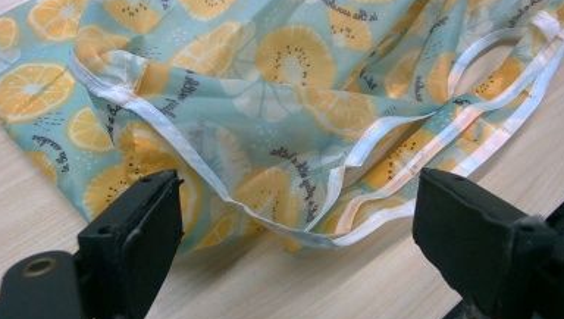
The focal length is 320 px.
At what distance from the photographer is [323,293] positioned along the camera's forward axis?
159 mm

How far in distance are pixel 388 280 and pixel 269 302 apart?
0.061m

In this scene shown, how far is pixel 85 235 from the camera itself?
0.206ft

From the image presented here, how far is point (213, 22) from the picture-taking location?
175mm

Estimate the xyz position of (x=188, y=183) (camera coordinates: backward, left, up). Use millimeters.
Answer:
(-129, 38, -10)

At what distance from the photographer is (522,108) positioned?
18.9 cm

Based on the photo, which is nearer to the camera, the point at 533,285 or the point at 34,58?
the point at 533,285

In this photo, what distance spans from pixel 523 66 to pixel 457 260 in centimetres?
18.3

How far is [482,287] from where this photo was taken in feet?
0.229

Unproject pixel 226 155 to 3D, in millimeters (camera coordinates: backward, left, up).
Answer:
(-135, 23, 2)

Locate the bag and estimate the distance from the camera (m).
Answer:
[270, 97], 0.143 m

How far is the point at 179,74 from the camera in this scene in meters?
0.128

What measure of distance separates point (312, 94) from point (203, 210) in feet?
0.244

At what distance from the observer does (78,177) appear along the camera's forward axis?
0.171 metres

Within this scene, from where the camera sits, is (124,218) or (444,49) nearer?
(124,218)

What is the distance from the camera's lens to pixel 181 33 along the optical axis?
175 mm

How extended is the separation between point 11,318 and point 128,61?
10.1cm

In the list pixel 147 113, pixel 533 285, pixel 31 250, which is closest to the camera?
pixel 533 285
